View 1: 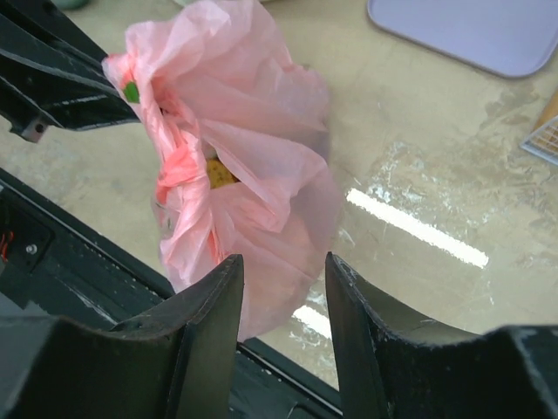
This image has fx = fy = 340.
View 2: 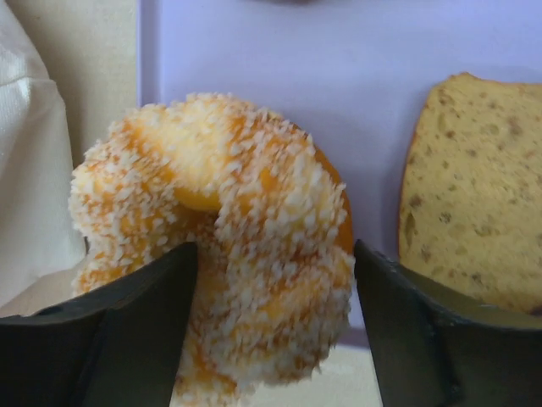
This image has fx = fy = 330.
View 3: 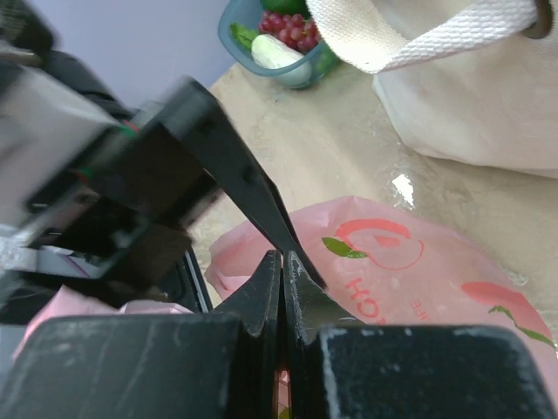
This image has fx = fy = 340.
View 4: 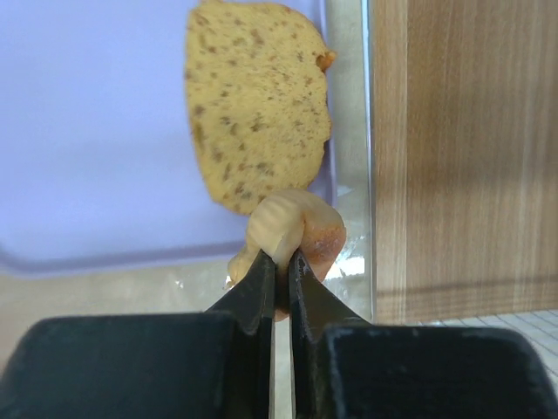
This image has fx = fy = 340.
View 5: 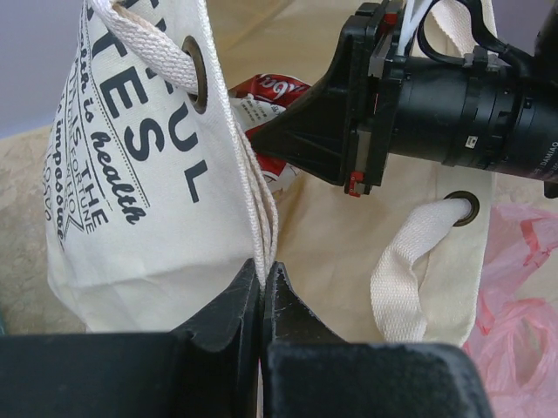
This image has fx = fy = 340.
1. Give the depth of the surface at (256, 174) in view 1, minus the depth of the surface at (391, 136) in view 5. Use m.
0.060
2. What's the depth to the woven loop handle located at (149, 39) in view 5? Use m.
0.120
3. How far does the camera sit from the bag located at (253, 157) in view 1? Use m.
0.253
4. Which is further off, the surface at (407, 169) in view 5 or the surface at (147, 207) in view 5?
surface at (407, 169) in view 5
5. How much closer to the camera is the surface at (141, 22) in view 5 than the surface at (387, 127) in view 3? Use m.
0.329
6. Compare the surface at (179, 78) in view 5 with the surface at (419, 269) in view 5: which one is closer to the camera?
surface at (179, 78) in view 5
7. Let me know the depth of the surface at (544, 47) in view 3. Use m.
0.114
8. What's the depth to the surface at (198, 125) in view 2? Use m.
0.103
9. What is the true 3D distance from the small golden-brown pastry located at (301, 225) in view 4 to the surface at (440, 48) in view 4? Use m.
0.146
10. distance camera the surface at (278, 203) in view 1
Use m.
0.257
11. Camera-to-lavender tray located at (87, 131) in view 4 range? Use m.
0.201
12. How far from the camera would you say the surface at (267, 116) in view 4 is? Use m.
0.186
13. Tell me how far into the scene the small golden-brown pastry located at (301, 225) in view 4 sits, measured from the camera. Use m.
0.137
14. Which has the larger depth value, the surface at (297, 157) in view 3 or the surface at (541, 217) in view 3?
surface at (297, 157) in view 3
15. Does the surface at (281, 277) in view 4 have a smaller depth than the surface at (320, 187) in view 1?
Yes.
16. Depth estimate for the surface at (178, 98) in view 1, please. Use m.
0.204
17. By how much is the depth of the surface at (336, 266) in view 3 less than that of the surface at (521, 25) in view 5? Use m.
0.356
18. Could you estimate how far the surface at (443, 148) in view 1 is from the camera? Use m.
0.401
